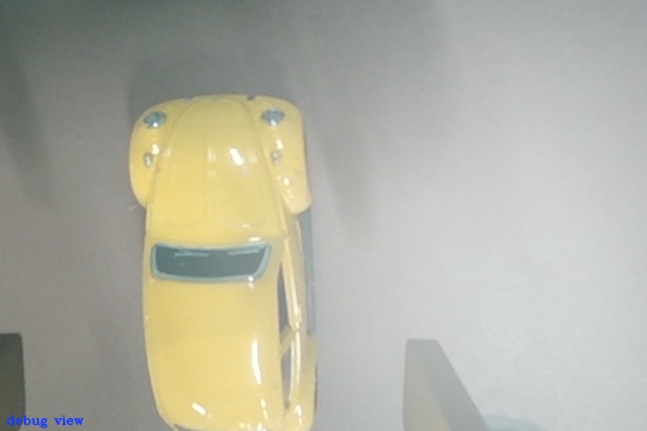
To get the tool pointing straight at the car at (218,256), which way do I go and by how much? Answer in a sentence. Slide 0.001 m right and 0.032 m up.
